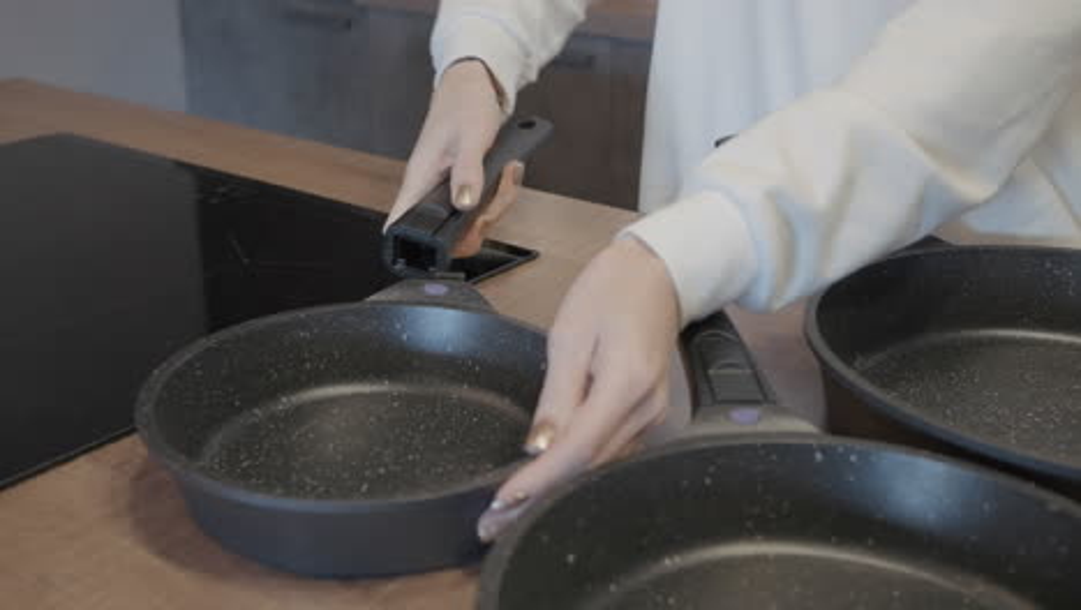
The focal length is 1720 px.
How far from the camera would you say the black pan handle located at (442, 218) is? Report lengths in metres. Digits only.
1.272
Which of these is closer to the viewer: point (343, 343) or the pan rim located at (292, 500)?
pan rim located at (292, 500)
Point (123, 467) is how far from the camera? Report lengths in metres. Digits only.
1.111
